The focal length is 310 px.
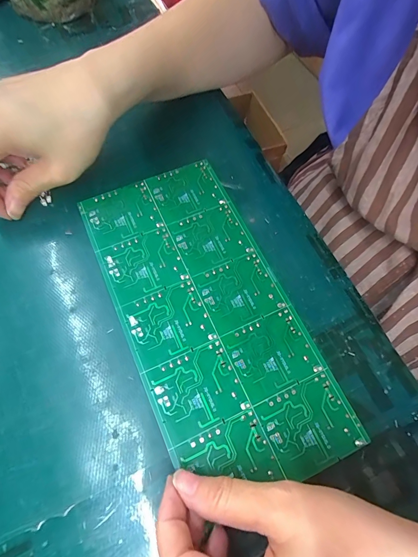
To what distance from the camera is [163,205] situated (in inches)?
9.38

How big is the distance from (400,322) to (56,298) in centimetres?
26.0

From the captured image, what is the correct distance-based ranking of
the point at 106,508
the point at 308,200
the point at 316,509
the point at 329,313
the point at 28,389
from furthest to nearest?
the point at 308,200 → the point at 329,313 → the point at 28,389 → the point at 106,508 → the point at 316,509

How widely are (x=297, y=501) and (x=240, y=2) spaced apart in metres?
0.350

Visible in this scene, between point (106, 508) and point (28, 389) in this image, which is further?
point (28, 389)

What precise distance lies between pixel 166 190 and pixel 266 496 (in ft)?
0.676

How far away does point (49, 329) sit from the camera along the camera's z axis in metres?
0.204

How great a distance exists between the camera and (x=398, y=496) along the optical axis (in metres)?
0.176

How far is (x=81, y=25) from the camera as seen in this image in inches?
12.87

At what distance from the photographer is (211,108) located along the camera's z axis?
0.297m

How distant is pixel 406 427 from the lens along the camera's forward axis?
0.189 metres

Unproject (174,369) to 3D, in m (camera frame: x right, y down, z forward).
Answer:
(-0.022, 0.056, 0.191)

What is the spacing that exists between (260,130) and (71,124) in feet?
2.358

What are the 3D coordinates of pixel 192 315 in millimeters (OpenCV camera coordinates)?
(-11, 25, 204)

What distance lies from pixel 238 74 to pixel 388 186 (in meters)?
0.178

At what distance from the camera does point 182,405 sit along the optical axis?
0.599 ft

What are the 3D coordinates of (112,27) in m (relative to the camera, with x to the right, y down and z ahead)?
(-0.104, -0.271, 0.331)

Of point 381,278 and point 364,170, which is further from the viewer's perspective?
point 381,278

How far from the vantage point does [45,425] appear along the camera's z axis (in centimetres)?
18.2

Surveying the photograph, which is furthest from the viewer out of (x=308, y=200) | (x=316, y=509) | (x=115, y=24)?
(x=115, y=24)

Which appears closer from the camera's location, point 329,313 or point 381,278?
point 329,313

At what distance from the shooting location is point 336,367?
0.202 meters

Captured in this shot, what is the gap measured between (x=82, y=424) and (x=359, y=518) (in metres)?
0.149
